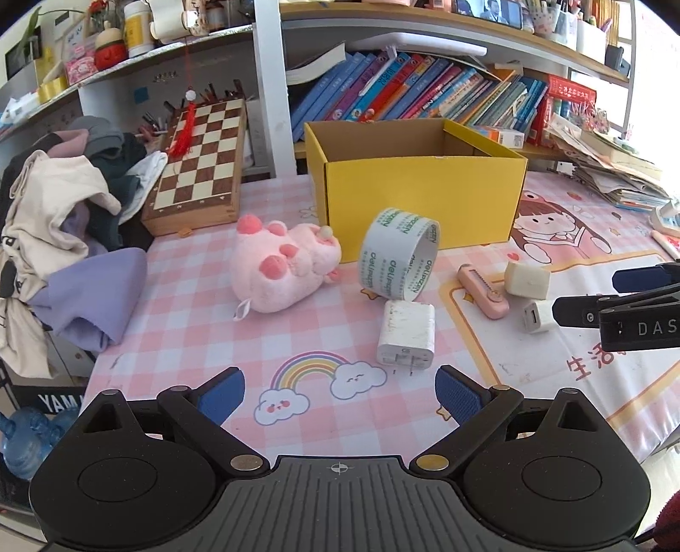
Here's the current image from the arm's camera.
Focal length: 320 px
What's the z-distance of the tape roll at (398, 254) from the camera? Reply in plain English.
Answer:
About 24.9 cm.
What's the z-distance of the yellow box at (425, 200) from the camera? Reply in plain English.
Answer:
About 31.3 cm.
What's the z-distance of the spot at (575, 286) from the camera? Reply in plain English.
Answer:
About 30.8 cm.
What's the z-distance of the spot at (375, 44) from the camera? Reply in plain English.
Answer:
About 44.7 cm.
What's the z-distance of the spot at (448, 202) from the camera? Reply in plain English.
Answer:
About 32.0 cm.
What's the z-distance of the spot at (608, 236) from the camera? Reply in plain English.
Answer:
About 39.8 cm.
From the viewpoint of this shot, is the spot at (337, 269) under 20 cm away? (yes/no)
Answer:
No
